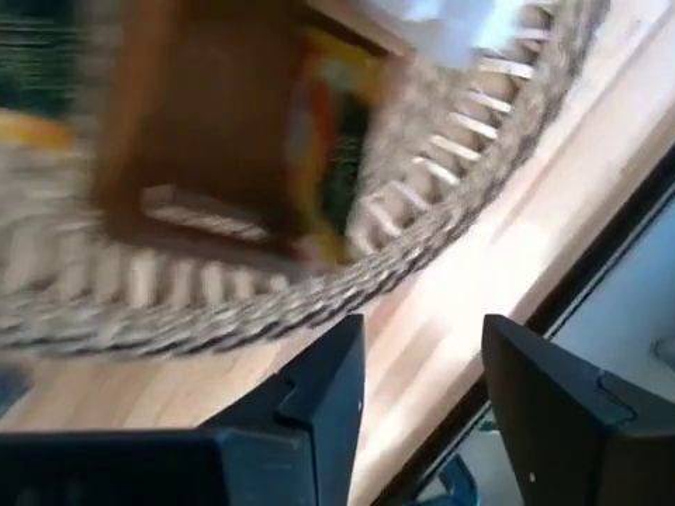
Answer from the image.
Operator: If you measured from the camera, would point x=603, y=145 or point x=412, y=146 be closer?
Robot: point x=412, y=146
Operator: If you measured from the camera, would point x=144, y=426 or point x=90, y=264 be closer?
Robot: point x=90, y=264
Operator: If you measured from the camera, would point x=9, y=243 or point x=370, y=399 be closer?
Robot: point x=9, y=243
Operator: Find the distance between point x=31, y=271 and the camera. Answer in cm. No need to be exact. Just the number.
Robot: 19
Operator: Tell me the distance between point x=603, y=145 and point x=412, y=146. Answer in cm. No need to be exact. Just the number.
Robot: 15
Operator: For the log: distance between point x=144, y=426 and point x=370, y=399? Answer in cm. No need to be exact. Just the number.
Robot: 15
